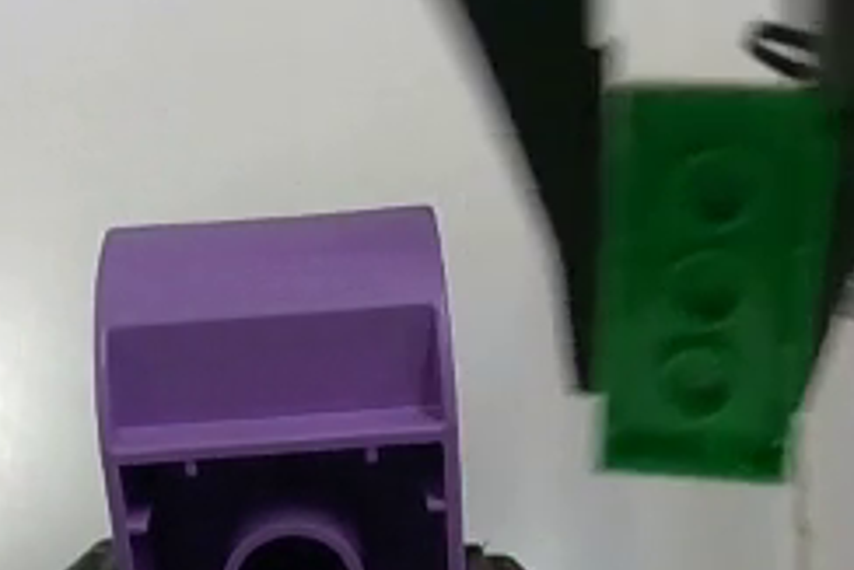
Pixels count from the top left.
[request] In a left-to-right scan of the image, is the purple brick @ [274, 396] met before or after the midpoint?
[reply] before
[request] If a sideways scanning beam hits the small green plastic toy brick @ [719, 169] after the purple brick @ [274, 396], is it travelling toward the left or right?
[reply] right
